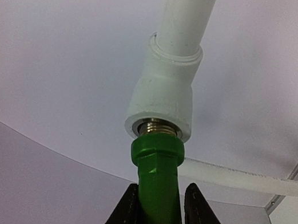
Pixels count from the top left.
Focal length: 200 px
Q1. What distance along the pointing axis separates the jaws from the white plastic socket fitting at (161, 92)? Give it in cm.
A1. 2.9 centimetres.

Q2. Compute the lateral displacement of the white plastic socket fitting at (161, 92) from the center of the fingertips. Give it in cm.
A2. Left: 0.2 centimetres.

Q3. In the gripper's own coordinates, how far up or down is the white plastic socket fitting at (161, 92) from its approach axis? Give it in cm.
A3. Up: 4.3 centimetres.

